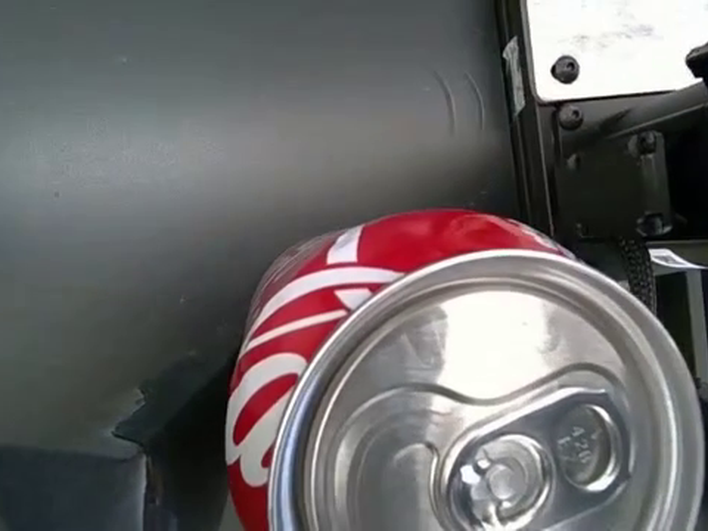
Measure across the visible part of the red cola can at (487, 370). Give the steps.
True span ≈ 6.3 cm
Opposite edges: (236, 370), (686, 370)
Span in pixels = 686 - 236 = 450 px
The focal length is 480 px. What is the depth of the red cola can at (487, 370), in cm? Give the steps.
Distance from the camera = focal length * true span / span in pixels = 480 * 6.3 / 450 = 6.7 cm
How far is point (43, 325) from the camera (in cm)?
16.2
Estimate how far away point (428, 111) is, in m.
0.174
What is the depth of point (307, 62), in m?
0.166
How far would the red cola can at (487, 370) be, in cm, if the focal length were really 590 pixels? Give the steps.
Distance from the camera = focal length * true span / span in pixels = 590 * 6.3 / 450 = 8.3 cm
